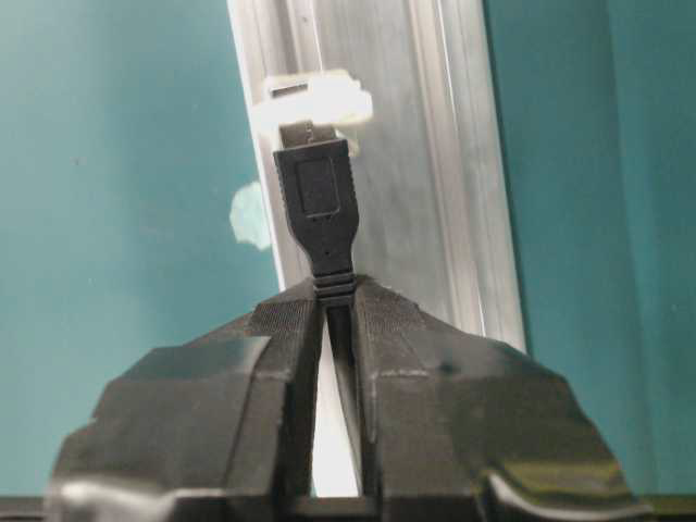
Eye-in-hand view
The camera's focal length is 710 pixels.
measured depth of the point at <39, 134> ... 189 millimetres
the aluminium rail at <424, 163> distance from lens ... 188 millimetres
the point at <672, 134> distance to camera ... 201 millimetres
the aluminium rail at <424, 163> to the point at <64, 119> straight line ... 97 millimetres
measured depth of the point at <64, 119> ... 189 millimetres
the point at <654, 108> camera range ... 199 millimetres
the point at <386, 245> camera range ... 192 millimetres
3D dist the point at <672, 134> to the point at <386, 245> ... 88 millimetres
